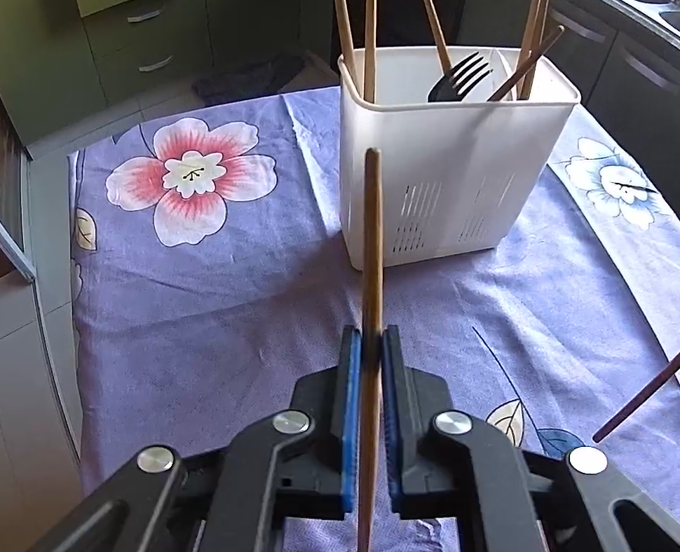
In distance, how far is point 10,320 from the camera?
1.04 metres

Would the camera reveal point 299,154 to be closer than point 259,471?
No

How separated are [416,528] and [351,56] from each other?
284mm

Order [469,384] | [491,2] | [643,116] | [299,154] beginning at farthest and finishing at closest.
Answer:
[491,2] > [643,116] > [299,154] > [469,384]

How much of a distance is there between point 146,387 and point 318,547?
0.16m

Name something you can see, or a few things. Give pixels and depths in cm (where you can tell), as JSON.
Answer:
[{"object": "light wooden chopstick", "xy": [371, 265]}, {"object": "white utensil holder", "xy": [457, 167], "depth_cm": 24.6}]

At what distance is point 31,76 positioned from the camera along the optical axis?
1.13 metres

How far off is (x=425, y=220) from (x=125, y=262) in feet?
0.80

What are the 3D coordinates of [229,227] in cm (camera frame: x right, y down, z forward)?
(-9.3, -4.0, 35.2)

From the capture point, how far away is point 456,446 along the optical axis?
0.07 meters

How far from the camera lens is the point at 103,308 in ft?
1.00

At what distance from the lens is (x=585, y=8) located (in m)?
0.61

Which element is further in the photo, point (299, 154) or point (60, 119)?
point (60, 119)

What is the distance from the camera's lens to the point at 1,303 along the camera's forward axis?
1064 millimetres

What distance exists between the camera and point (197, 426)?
263 mm

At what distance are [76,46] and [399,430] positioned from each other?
1.66m

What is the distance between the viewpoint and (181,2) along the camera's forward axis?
125.9 cm

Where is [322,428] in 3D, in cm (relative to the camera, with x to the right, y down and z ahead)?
(-0.4, 3.1, 8.4)
